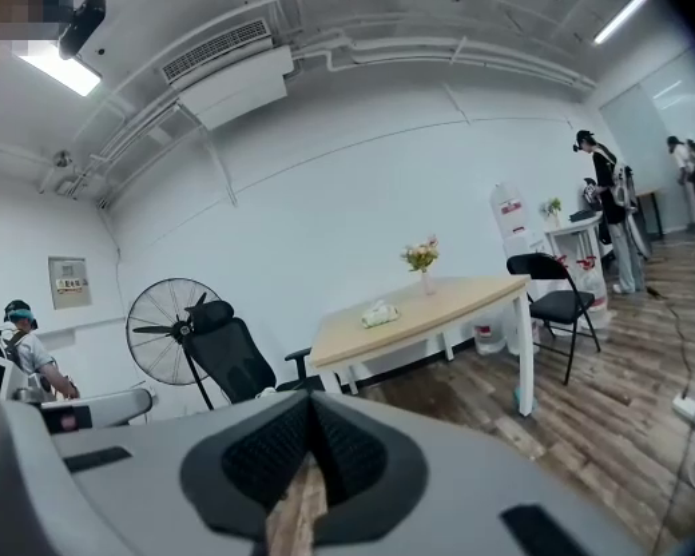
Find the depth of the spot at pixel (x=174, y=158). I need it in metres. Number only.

1.619

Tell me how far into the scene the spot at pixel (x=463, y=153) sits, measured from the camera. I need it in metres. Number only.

1.798

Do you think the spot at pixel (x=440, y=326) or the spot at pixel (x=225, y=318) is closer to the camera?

spot at pixel (x=440, y=326)

